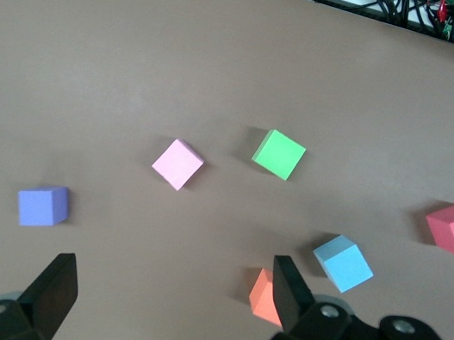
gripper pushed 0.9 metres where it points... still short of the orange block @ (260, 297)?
no

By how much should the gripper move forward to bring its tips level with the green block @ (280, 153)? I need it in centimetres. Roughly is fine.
Roughly 39 centimetres ahead of the tips.

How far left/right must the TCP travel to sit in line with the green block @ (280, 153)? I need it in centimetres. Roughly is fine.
My estimate is 15 centimetres to the right.

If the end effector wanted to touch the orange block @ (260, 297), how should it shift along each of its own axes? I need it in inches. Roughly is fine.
Shift 5 inches to the right, 9 inches down and 15 inches forward.

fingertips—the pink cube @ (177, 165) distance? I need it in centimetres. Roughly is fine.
Estimated at 40 centimetres.

